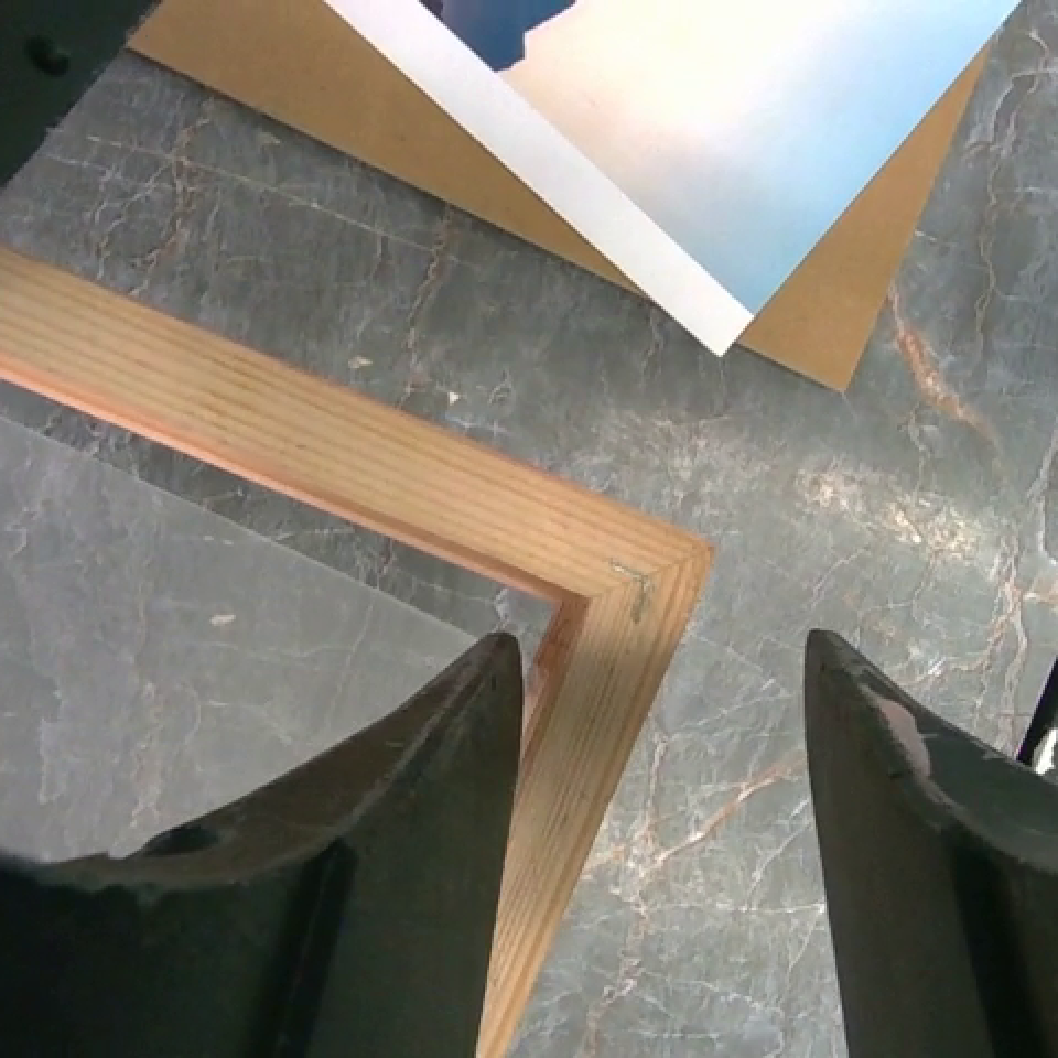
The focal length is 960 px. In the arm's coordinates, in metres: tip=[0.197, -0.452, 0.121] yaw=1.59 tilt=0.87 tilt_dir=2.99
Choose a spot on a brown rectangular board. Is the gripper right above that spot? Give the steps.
Brown rectangular board: pixel (276, 54)
Spot straight below the gripper: (649, 644)
Gap right in the image ≈ -0.074 m
Gap up in the image ≈ 0.130 m
Image right, in the arm's axes = (cos(yaw), sin(yaw)) = (cos(1.59), sin(1.59)) = (-0.019, 1.000)
Image up, in the arm's axes = (-sin(yaw), cos(yaw)) = (-1.000, -0.019)
Move = gap right · image right + gap up · image up = -0.074 · (-0.019, 1.000) + 0.130 · (-1.000, -0.019) = (-0.129, -0.076) m
New position = tip + move = (0.197, -0.452) + (-0.129, -0.076) = (0.068, -0.528) m
Length of the move = √((-0.129)² + (-0.076)²) = 0.150 m
Lined up (within 0.02 m)? 0.150 ≥ 0.02, so no
